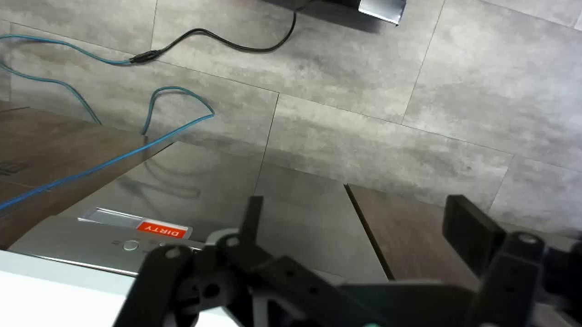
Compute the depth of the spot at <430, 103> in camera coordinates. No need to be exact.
1.13 m
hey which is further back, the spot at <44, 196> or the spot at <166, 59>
The spot at <166, 59>
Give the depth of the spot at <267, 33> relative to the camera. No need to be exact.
1.07 m
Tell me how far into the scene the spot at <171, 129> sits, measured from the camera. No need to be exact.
1.17 m
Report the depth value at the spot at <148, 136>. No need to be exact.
1.16 m
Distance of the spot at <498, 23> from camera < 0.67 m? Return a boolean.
False
